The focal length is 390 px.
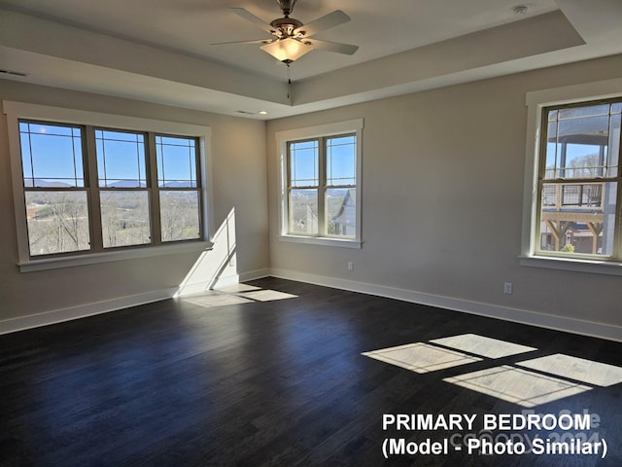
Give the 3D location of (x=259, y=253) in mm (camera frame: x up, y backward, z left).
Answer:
(-343, -6762, 896)

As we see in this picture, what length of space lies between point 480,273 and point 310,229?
278 centimetres

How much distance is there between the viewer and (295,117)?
6.21 m

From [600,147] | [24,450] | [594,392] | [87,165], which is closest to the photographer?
[24,450]

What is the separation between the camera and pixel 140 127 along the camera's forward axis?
507cm

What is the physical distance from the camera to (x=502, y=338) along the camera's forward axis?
384 centimetres

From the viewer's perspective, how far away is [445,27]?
3.70m

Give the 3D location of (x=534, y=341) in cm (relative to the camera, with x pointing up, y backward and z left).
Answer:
(-102, -374, -213)

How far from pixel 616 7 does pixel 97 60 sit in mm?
4150

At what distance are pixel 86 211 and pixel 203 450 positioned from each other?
3.62 meters

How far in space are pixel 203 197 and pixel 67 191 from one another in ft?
5.90

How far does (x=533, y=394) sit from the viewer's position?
2760 millimetres

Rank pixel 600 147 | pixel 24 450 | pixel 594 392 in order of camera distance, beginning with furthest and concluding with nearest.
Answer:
pixel 600 147 > pixel 594 392 > pixel 24 450

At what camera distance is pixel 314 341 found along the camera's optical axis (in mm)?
3785

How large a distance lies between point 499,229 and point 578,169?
3.08 ft

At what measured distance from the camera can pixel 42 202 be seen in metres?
4.42

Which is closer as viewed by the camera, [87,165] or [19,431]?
[19,431]

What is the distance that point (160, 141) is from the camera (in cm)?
540

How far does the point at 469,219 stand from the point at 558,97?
1488mm

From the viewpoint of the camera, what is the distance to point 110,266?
16.2 ft

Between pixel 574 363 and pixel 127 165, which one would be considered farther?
pixel 127 165

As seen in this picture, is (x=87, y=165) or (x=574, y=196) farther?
(x=87, y=165)

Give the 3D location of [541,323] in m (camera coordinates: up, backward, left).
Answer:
(-0.95, -4.13, -2.43)
